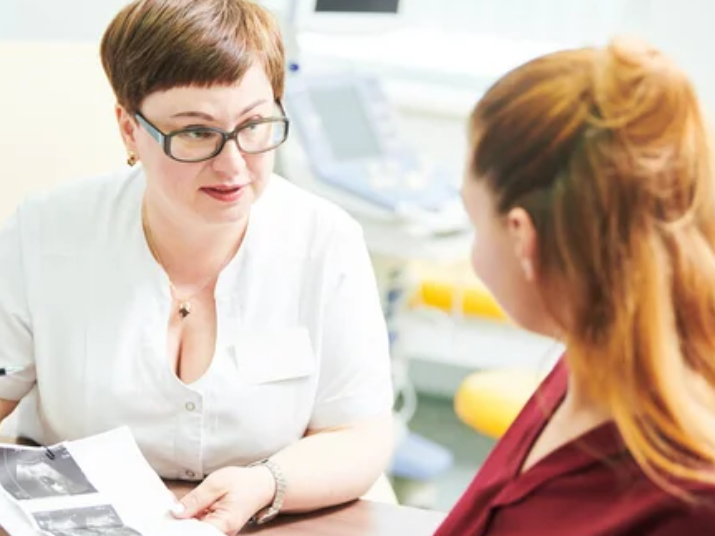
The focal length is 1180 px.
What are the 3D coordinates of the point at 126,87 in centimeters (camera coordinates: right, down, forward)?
(-30, -23, 153)

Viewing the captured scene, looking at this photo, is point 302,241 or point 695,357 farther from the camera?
point 302,241

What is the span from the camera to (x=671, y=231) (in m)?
0.90

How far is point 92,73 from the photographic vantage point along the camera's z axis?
2189mm

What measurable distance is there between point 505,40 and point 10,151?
7.00 feet

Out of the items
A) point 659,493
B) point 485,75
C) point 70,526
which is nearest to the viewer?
point 659,493

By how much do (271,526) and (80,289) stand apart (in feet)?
1.43

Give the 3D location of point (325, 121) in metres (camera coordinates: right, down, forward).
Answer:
(-0.08, -0.36, 2.90)

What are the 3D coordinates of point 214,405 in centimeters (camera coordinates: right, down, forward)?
(-19, 18, 157)

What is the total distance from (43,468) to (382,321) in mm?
521

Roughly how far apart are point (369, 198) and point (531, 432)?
5.46 ft

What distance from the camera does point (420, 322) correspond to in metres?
3.96

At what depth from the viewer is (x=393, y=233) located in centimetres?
277

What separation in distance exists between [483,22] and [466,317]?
96 centimetres

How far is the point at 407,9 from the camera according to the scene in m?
3.84

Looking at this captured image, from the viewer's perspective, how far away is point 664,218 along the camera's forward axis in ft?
2.99

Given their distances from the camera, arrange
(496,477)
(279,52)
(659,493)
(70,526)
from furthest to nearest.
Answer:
(279,52) > (70,526) > (496,477) > (659,493)

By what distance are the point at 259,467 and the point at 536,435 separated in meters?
0.47

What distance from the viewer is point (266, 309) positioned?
1.62 metres

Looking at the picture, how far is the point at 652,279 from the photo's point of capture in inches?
35.4

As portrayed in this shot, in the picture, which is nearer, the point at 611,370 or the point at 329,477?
the point at 611,370

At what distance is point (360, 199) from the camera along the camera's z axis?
109 inches

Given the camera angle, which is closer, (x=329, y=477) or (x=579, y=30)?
(x=329, y=477)
